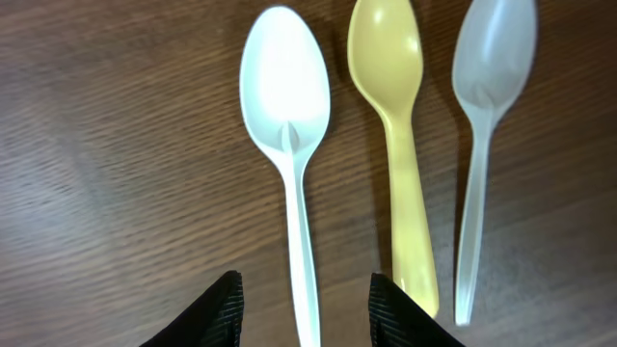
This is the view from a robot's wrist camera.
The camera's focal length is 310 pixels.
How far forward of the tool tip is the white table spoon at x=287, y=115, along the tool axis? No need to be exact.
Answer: 0.06m.
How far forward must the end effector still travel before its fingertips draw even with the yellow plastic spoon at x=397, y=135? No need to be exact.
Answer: 0.06m.
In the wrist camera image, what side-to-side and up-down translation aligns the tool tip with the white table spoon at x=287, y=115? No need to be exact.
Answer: Left 0.01m / up 0.04m.
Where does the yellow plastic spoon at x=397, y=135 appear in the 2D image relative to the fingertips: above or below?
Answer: Above.
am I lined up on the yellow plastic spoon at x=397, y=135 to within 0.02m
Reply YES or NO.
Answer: NO.
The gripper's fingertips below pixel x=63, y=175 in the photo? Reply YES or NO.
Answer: YES.
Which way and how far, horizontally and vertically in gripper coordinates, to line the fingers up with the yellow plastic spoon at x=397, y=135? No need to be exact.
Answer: Right 0.04m / up 0.03m.
